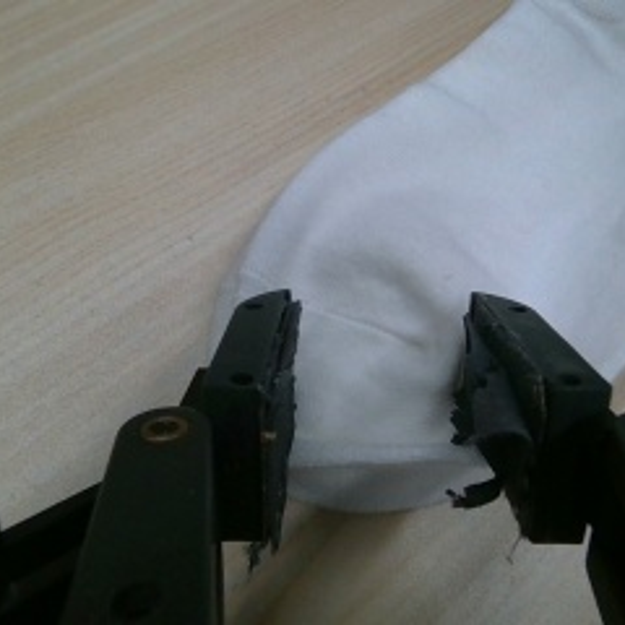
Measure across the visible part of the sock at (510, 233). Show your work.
True size ≈ 8.3 cm
Edge pixels: (403, 94), (619, 374)
Size in the image = √((619 - 403)² + (374 - 94)²) = 354 px
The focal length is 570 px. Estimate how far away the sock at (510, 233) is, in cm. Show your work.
Depth = focal length · true size / size in the image = 570 · 8.3 / 354 = 13.4 cm
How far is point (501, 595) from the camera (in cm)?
10.6
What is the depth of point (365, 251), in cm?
11.1
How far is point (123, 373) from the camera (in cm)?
11.1
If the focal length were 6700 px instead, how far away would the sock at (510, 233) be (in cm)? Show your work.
Depth = focal length · true size / size in the image = 6700 · 8.3 / 354 = 157.1 cm
